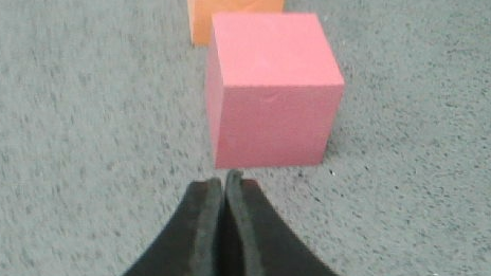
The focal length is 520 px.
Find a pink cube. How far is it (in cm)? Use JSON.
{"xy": [274, 84], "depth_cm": 24.2}
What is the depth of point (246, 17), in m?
0.279
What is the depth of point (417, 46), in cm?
37.6
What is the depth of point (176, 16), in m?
0.381
